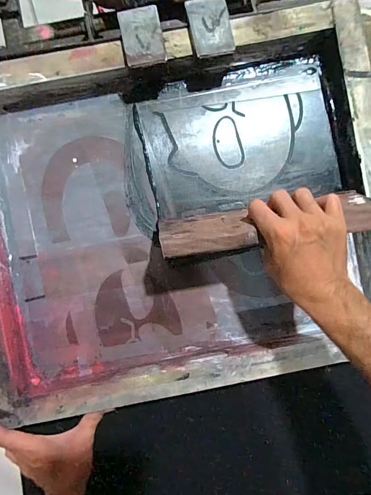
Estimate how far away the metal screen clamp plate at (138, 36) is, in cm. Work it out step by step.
Opposite edges: (137, 7), (147, 66)
True size ≈ 7.6 cm
Size in the image = √((147 - 137)² + (66 - 7)²) = 60 px
Focal length ≈ 320 px
Depth = focal length · true size / size in the image = 320 · 7.6 / 60 = 40.5 cm
